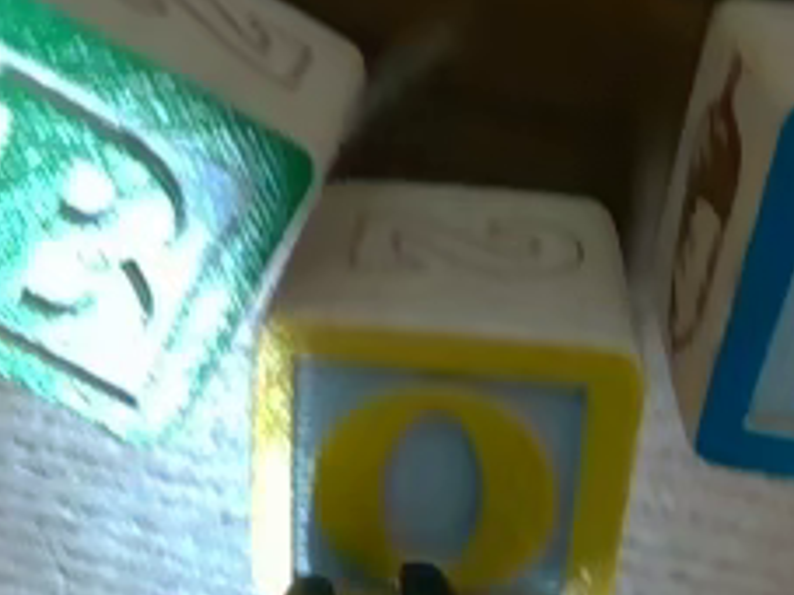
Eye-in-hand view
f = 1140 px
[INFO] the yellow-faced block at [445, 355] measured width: 0.03m
